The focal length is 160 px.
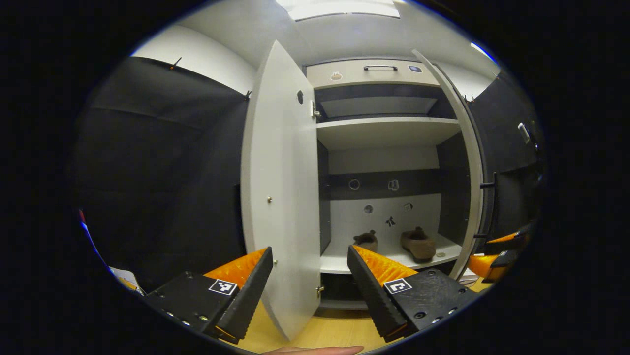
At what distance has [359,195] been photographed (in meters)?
0.568

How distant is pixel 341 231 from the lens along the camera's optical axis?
1.914 feet

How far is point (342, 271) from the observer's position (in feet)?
1.103

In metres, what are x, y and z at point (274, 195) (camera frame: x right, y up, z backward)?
(-0.050, -0.026, -0.195)

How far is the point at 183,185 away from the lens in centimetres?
52.6

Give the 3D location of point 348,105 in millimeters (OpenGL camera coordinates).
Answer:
(135, 319, -540)

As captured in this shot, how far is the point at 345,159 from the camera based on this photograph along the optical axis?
580mm

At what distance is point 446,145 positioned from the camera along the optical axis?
1.427ft

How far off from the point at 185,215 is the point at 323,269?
0.624m

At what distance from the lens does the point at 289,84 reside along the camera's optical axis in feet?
0.838

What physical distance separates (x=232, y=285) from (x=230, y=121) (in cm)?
100.1

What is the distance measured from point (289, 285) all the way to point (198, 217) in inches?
24.61

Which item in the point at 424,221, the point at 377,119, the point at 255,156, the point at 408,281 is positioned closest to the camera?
the point at 408,281

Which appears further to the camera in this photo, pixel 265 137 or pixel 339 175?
pixel 339 175

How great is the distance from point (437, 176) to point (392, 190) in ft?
0.695

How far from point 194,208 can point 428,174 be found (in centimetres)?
102.0

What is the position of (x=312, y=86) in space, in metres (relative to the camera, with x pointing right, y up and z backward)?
(-0.002, 0.332, -0.423)

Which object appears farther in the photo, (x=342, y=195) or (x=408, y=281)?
(x=342, y=195)

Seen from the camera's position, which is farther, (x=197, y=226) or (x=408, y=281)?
(x=197, y=226)

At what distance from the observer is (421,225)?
499mm

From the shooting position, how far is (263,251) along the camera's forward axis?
0.140m

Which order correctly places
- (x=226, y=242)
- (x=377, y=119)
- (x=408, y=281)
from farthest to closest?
(x=226, y=242), (x=377, y=119), (x=408, y=281)

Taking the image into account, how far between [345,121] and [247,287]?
1.390 ft
